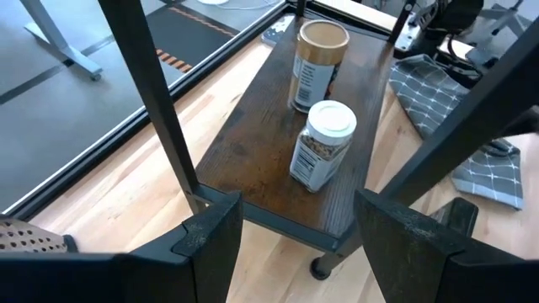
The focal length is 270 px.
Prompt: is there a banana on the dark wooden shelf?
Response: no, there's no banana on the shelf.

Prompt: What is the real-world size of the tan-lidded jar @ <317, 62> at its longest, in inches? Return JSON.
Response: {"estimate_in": 4.8}

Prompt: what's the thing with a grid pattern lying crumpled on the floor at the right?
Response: cloth

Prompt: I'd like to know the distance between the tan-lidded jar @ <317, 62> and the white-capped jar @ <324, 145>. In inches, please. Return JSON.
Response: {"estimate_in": 4.7}

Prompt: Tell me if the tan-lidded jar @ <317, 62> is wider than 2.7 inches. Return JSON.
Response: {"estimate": false}

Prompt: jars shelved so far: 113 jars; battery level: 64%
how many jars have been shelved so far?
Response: 113 jars

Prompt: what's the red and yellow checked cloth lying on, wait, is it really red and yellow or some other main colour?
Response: grey

